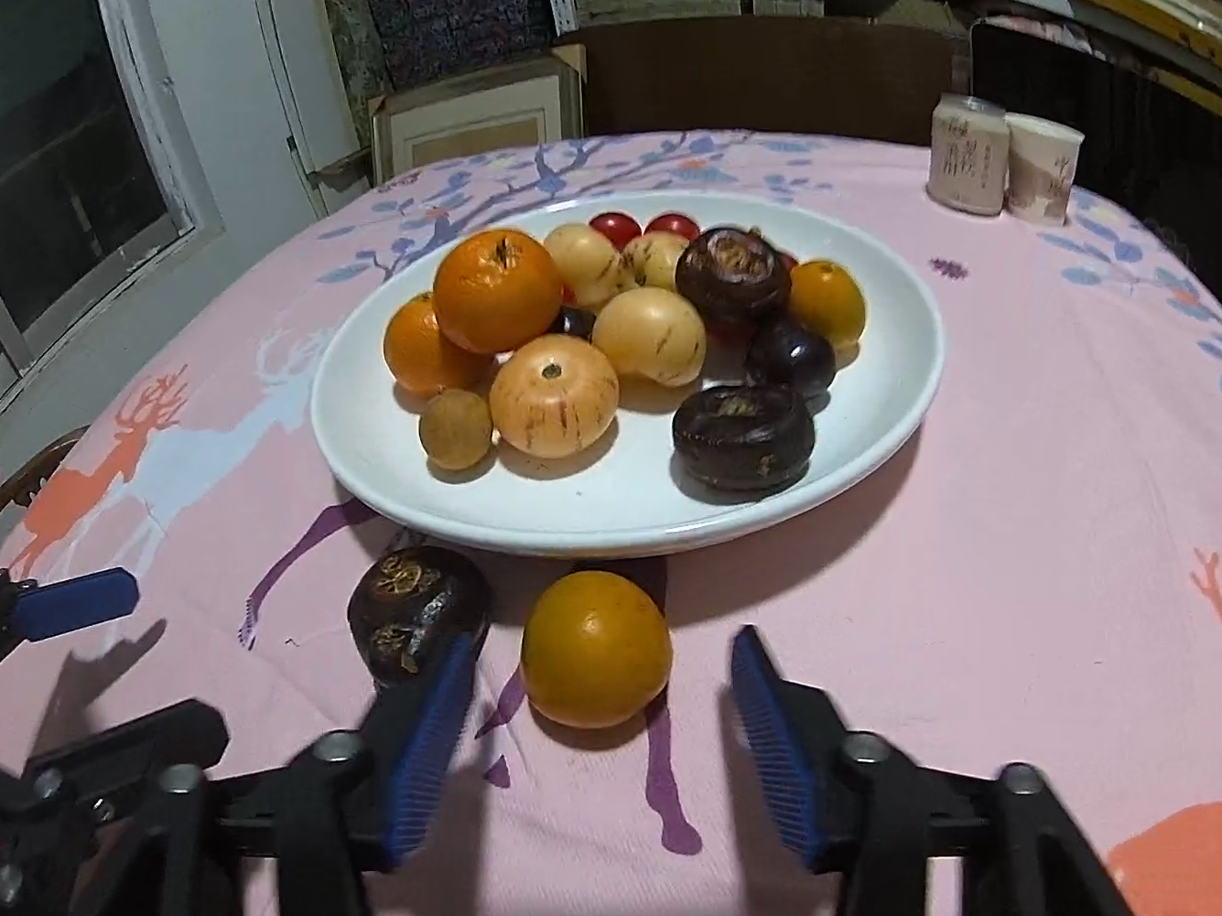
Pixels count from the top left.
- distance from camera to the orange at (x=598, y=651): 121 millimeters.
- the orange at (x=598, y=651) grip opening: 35 millimeters.
